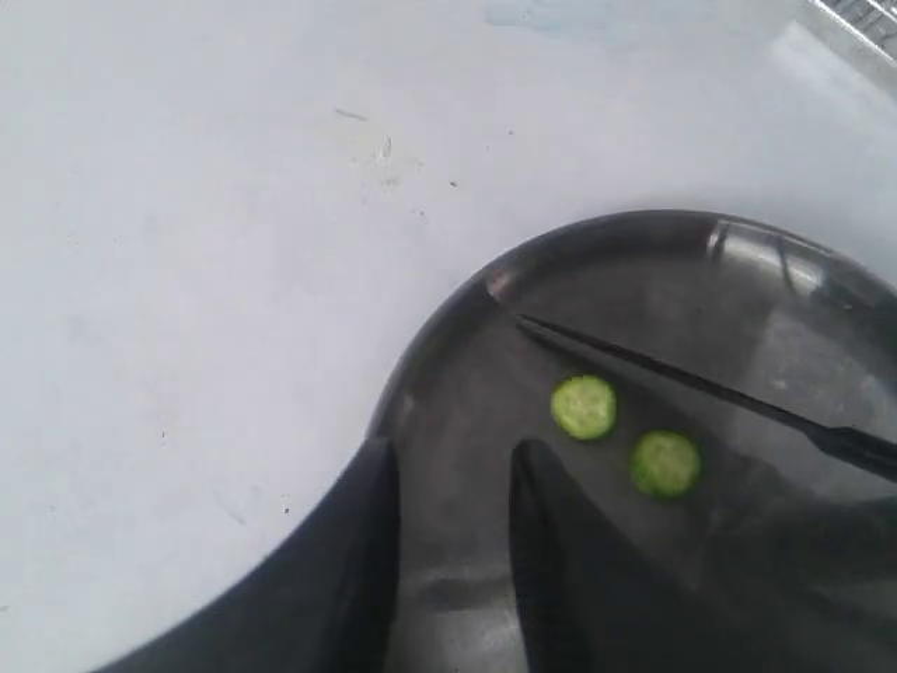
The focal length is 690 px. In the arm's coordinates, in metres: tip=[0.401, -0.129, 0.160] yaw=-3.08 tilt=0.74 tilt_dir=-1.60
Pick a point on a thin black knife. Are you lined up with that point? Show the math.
Thin black knife: pixel (866, 452)
Going straight down, the gripper lands at: (418, 536)
Error right in the picture ≈ 0.169 m
Error up in the picture ≈ 0.033 m
Picture right, in the arm's axes = (cos(yaw), sin(yaw)) = (cos(-3.08), sin(-3.08)) = (-0.998, -0.062)
Picture up, in the arm's axes = (-sin(yaw), cos(yaw)) = (0.062, -0.998)
Move = error right * picture right + error up * picture up = 0.169 * (-0.998, -0.062) + 0.033 * (0.062, -0.998) = (-0.167, -0.043) m
Goal = tip + move = (0.401, -0.129) + (-0.167, -0.043) = (0.234, -0.172) m
Length of the move = sqrt((-0.167)^2 + (-0.043)^2) = 0.172 m
Lined up (within 0.02 m)? 0.172 >= 0.02, so no
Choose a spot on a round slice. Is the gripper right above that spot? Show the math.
Round slice: pixel (583, 400)
Going straight down, the gripper lands at: (418, 536)
Error right in the picture ≈ 0.061 m
Error up in the picture ≈ 0.049 m
Picture right, in the arm's axes = (cos(yaw), sin(yaw)) = (cos(-3.08), sin(-3.08)) = (-0.998, -0.062)
Picture up, in the arm's axes = (-sin(yaw), cos(yaw)) = (0.062, -0.998)
Move = error right * picture right + error up * picture up = 0.061 * (-0.998, -0.062) + 0.049 * (0.062, -0.998) = (-0.058, -0.053) m
Goal = tip + move = (0.401, -0.129) + (-0.058, -0.053) = (0.343, -0.182) m
Length of the move = sqrt((-0.058)^2 + (-0.053)^2) = 0.079 m
Lined up (within 0.02 m)? 0.079 >= 0.02, so no
